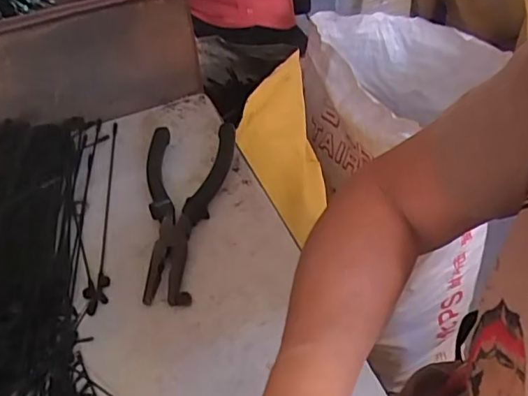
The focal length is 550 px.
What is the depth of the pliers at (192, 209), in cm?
44.6
